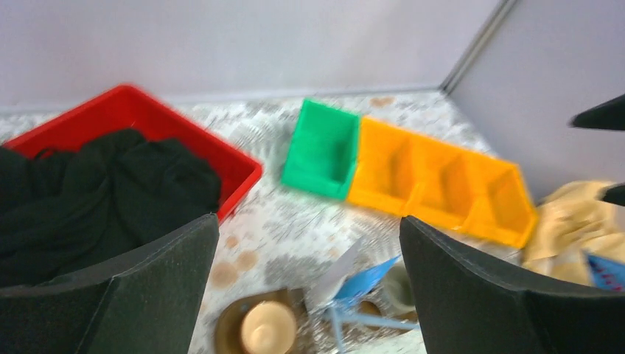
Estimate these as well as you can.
[request] Looking at this photo, what's the depth of the point at [523, 148]?
A. 57.9 cm
B. 81.8 cm
[reply] B
[request] How far off is the point at [341, 58] from whoever took this picture?
A. 127.3 cm
B. 73.6 cm
[reply] B
[request] Estimate the distance between the camera and the point at [188, 213].
A. 82.6 cm
B. 168.3 cm
C. 40.5 cm
[reply] C
[request] Identify whichever of the point at [63, 311] and the point at [30, 36] lies farther from the camera.
A. the point at [30, 36]
B. the point at [63, 311]
[reply] A
[request] how far away is the point at [103, 254] from the camera in this shot
A. 165.9 cm
B. 39.4 cm
C. 19.2 cm
D. 80.9 cm
[reply] B
[request] Camera-to-point at [135, 217] range?
A. 72.2 cm
B. 217.2 cm
C. 125.2 cm
D. 41.6 cm
[reply] D
